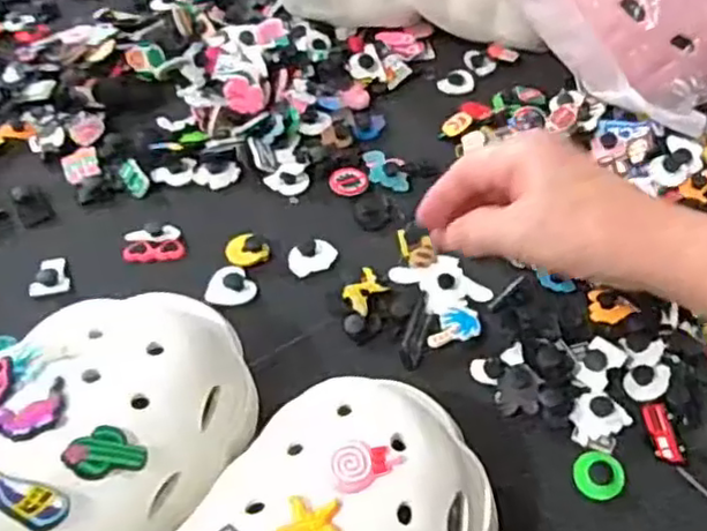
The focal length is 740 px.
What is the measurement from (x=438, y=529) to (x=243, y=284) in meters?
0.213

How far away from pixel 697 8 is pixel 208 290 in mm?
358

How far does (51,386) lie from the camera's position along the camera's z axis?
309mm

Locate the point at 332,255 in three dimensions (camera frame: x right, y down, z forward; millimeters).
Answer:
(-11, -6, 458)

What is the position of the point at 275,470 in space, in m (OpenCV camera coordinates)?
(-0.028, 0.075, 0.284)

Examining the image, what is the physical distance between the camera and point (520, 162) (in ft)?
1.128

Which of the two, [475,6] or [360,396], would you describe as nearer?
[360,396]

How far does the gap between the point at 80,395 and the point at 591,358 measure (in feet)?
0.792

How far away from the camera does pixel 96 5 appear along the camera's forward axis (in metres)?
0.670

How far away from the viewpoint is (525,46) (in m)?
0.585

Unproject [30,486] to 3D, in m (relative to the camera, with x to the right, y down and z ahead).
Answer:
(-0.108, 0.075, 0.272)

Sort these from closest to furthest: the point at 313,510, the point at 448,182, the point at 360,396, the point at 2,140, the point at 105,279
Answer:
the point at 313,510, the point at 360,396, the point at 448,182, the point at 105,279, the point at 2,140

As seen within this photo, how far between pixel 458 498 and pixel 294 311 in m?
0.173

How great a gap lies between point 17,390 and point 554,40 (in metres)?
0.389

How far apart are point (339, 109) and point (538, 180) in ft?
0.794

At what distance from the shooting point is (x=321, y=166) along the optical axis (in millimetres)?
506

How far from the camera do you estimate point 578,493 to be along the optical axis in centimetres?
34.6

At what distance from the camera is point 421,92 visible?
0.565 meters

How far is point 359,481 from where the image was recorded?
0.897ft

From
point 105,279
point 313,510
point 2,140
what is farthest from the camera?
point 2,140

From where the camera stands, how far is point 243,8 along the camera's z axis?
0.641 meters

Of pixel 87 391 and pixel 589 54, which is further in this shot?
pixel 589 54
